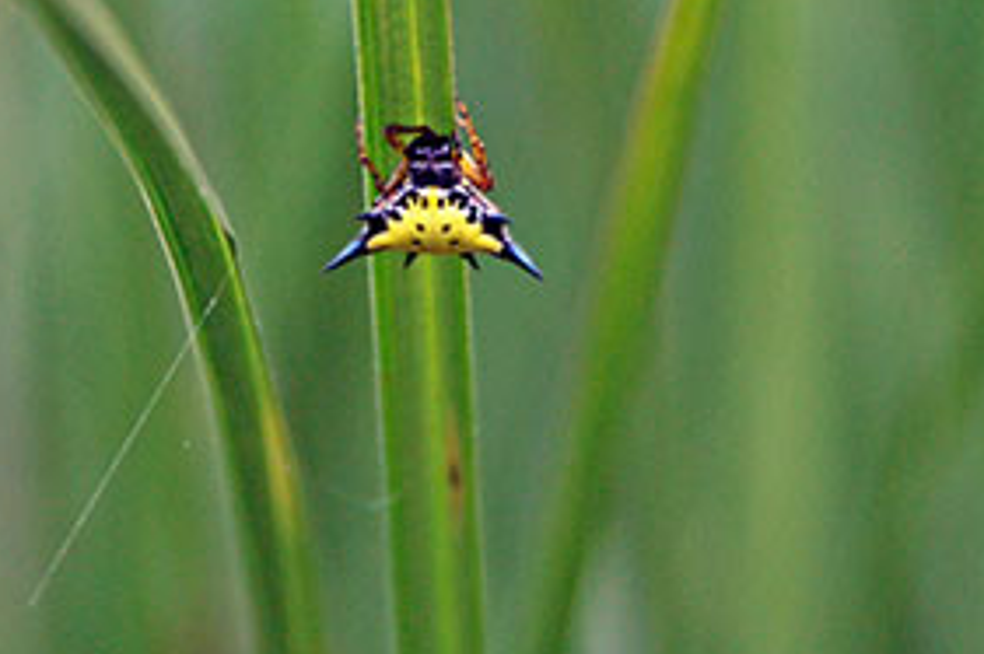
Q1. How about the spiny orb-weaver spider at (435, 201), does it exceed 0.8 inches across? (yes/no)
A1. No.

